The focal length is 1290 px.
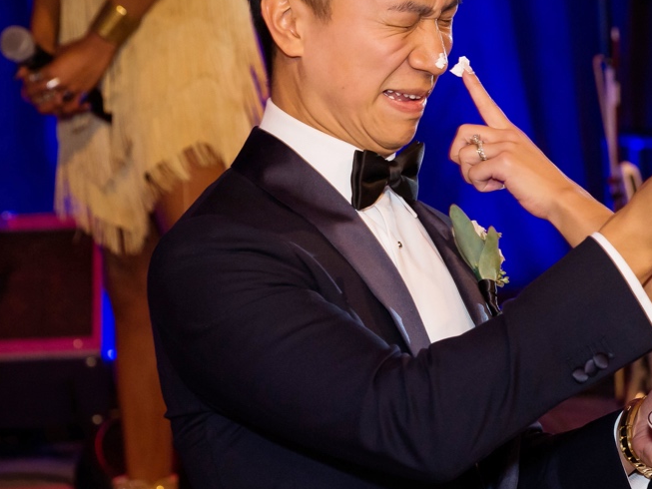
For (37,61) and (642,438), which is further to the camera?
(37,61)

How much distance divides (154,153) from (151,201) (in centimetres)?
14

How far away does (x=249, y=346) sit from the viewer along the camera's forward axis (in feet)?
4.48

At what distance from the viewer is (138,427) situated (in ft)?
11.4

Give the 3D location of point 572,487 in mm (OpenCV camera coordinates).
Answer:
(339, 335, 1752)

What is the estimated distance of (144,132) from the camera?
334 cm

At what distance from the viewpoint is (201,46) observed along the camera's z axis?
3.36 meters

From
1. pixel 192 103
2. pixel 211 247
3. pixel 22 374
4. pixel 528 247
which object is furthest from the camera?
pixel 528 247

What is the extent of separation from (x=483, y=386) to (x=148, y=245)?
233cm

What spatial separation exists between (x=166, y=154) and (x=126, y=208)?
8.0 inches

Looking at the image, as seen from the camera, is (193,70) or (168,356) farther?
(193,70)

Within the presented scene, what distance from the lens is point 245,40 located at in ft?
11.2

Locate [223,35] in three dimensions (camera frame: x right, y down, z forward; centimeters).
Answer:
(-26, -54, 338)

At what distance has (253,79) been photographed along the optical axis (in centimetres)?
342

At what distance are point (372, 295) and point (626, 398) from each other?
391cm

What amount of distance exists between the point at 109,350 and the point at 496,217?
2058mm

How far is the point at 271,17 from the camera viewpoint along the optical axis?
5.44ft

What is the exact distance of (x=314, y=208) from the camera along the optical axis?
1546 mm

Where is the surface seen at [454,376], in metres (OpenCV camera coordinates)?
(0.13, 0.13, 1.25)

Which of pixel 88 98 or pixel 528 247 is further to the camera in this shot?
pixel 528 247

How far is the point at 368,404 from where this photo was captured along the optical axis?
128cm

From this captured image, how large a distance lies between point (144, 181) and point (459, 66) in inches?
73.0

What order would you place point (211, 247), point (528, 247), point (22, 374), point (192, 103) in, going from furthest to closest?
point (528, 247), point (22, 374), point (192, 103), point (211, 247)
